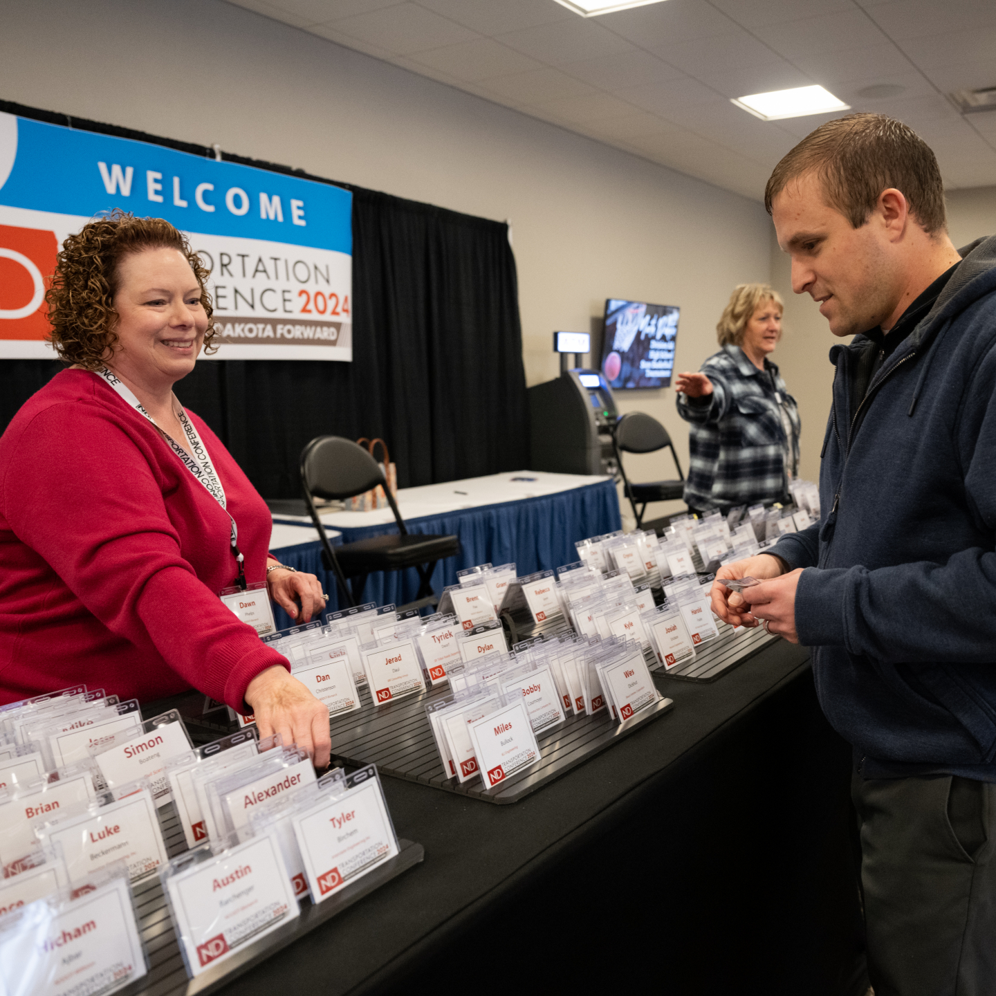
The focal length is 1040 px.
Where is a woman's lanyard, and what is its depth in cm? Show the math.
Position in the image: (189, 462)
Opposite edges: (107, 369), (246, 586)
Apparent span = sqrt((246 - 107)^2 + (586 - 369)^2) = 258 px
True span: about 43.6 cm
Distance from the camera = focal length * true span / apparent span = 1040 * 43.6 / 258 = 175.8 cm
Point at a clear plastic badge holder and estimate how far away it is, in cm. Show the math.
Position in the image: (228, 898)
Opposite edges: (180, 938), (281, 853)
Apparent span = sqrt((281 - 180)^2 + (938 - 853)^2) = 132 px
True span: about 12.5 cm
Distance from the camera = focal length * true span / apparent span = 1040 * 12.5 / 132 = 98.5 cm
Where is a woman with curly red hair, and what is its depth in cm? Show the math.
Position in the image: (122, 512)
Opposite edges: (108, 217), (135, 696)
Apparent span = sqrt((135 - 108)^2 + (696 - 217)^2) = 480 px
True span: about 71.2 cm
Distance from the camera = focal length * true span / apparent span = 1040 * 71.2 / 480 = 154.3 cm
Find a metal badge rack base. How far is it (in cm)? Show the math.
Position in the image: (424, 763)
Opposite edges: (331, 739), (662, 716)
Apparent span = sqrt((662 - 331)^2 + (739 - 716)^2) = 332 px
True span: about 45.3 cm
Distance from the camera = focal length * true span / apparent span = 1040 * 45.3 / 332 = 141.9 cm
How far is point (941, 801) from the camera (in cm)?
128.7
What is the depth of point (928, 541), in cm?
126.0
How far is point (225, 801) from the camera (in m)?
1.07
